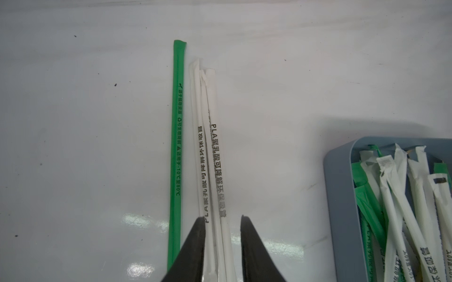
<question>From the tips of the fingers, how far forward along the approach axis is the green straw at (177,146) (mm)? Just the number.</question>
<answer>83</answer>
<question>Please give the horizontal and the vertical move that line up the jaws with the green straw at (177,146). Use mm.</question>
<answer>left by 49, up by 5</answer>
